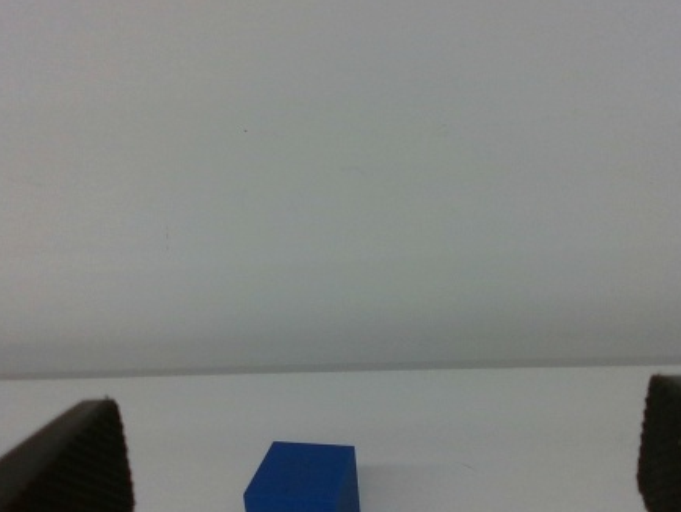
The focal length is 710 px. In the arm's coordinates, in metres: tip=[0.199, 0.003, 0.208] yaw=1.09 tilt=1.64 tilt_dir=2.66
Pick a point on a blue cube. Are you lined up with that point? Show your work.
Blue cube: at (303, 492)
Where the gripper would land if lowered straight down: below the image
Gap right in the image ≈ -0.044 m
Gap up in the image ≈ 0.224 m
Image right, in the arm's axes = (cos(yaw), sin(yaw)) = (cos(1.09), sin(1.09)) = (0.462, 0.887)
Image up, in the arm's axes = (-sin(yaw), cos(yaw)) = (-0.887, 0.462)
Move = gap right · image right + gap up · image up = -0.044 · (0.462, 0.887) + 0.224 · (-0.887, 0.462) = (-0.219, 0.064) m
Target = tip + move = (0.199, 0.003) + (-0.219, 0.064) = (-0.020, 0.067) m
Distance to move = √((-0.219)² + 0.064²) = 0.228 m
Lined up (within 0.02 m)? 0.228 ≥ 0.02, so no
